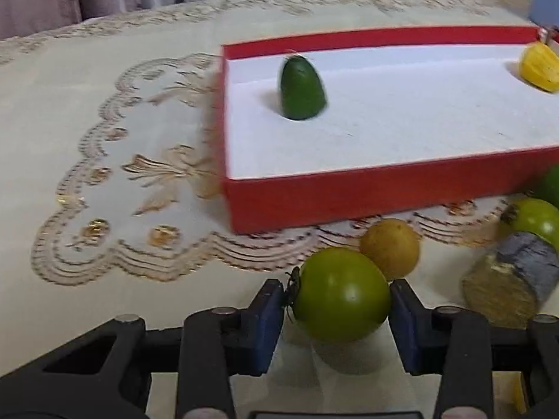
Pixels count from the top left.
Q: If a curtain were drawn across the photo starting from the right edge, would the grey-skinned chunk be hidden before the centre is? Return JSON.
A: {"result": "yes"}
Q: Would the tan ball be left of centre in a horizontally flipped copy of this image? Return JSON.
A: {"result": "yes"}
Q: If a loop walks image rows from top to bottom, which of the grey-skinned chunk or the dark green fruit near (301, 87) does it hit first? Return JSON.
A: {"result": "the dark green fruit"}
Q: Would the dark green fruit near (301, 87) need a longer hook than the grey-skinned chunk to pull it in to the camera? Return JSON.
A: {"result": "yes"}
Q: To stop the tan ball from being pushed sideways into the dark green fruit near (301, 87), which side of the tan ball should a stopper go on, left or right, as the camera sees it? Return JSON.
A: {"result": "left"}
Q: With depth measured from the camera, does `depth(the dark green fruit near (301, 87)) > depth(the green tomato near (341, 293))` hold? Return JSON.
A: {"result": "yes"}
